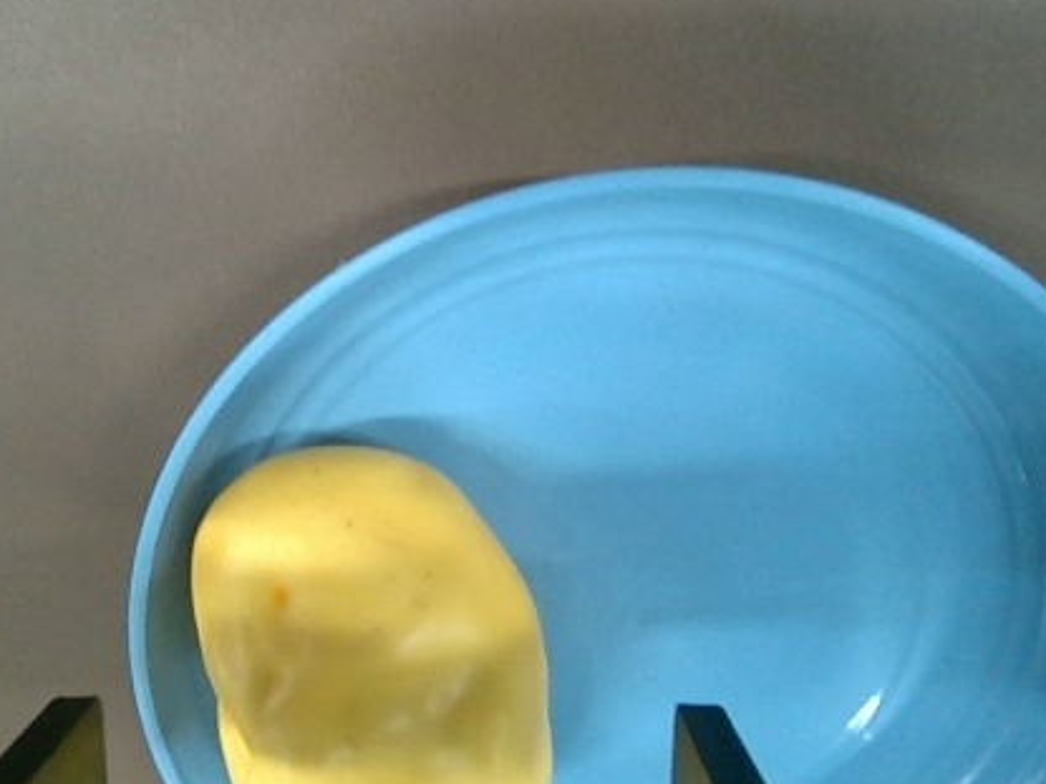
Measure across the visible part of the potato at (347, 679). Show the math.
Actual size: about 5.6 cm
Opposite edges: (221, 706), (539, 640)
Apparent size = sqrt((539 - 221)^2 + (706 - 640)^2) = 325 px
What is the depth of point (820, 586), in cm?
19.7
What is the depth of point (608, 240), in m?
0.170
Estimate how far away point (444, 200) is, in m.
0.179
